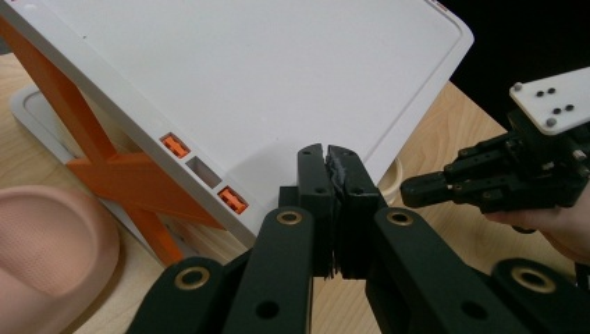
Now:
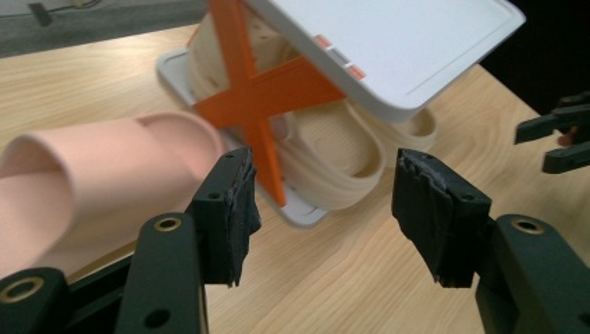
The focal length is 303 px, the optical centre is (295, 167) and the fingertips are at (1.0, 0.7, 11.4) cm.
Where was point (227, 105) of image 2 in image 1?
[97, 179]
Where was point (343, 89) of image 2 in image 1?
[217, 219]
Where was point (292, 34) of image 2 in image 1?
[128, 127]
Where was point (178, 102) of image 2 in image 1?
[48, 155]
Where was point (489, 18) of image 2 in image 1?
[435, 41]
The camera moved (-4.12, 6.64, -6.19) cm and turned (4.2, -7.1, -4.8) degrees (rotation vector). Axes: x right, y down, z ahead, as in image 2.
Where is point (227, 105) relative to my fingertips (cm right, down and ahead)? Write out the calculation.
Match in image 1: (97, 179)
Lens distortion: small
With the camera's turn undone = (97, 179) rotated by (-4.2, 7.1, 4.8) degrees = (145, 186)
Disparity in x = 145 - 227 = -82 px
Pixels from centre = 145 - 295 = -150 px
Depth = (focal length × move right - pixels from centre × move ahead) / disparity = (303 × (-4.12) - (-150) × (-6.19)) / (-82) = (-1248.36 - 928.5) / (-82) = -2176.86 / (-82) = 26.5 cm
Right of the camera = (x - centre x) × depth / focal length = (227 - 295) × 26.5 / 303 = -5.9 cm
Down from the camera = (y - centre y) × depth / focal length = (105 - 167) × 26.5 / 303 = -5.4 cm
Offset = (right, down, depth) - fingertips = (-5.9, -5.4, 26.5) - (1.0, 0.7, 11.4) = (-6.9, -6.1, 15.1) cm
Between the fingers? no
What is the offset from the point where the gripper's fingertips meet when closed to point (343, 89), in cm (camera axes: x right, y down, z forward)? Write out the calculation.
Match in image 1: (217, 219)
Lens distortion: small
With the camera's turn undone = (217, 219) rotated by (-4.2, 7.1, 4.8) degrees = (250, 235)
Disparity in y = 235 - 89 = 146 px
Pixels from centre = 235 - 167 = 68 px
Depth = (focal length × move down - pixels from centre × move ahead) / disparity = (303 × 6.64 - 68 × (-6.19)) / 146 = (2011.92 - (-420.92)) / 146 = 2432.84 / 146 = 16.7 cm
Right of the camera = (x - centre x) × depth / focal length = (343 - 295) × 16.7 / 303 = 2.6 cm
Down from the camera = (y - centre y) × depth / focal length = (89 - 167) × 16.7 / 303 = -4.3 cm
Offset = (right, down, depth) - fingertips = (2.6, -4.3, 16.7) - (1.0, 0.7, 11.4) = (1.6, -5.0, 5.3) cm
Between the fingers? no
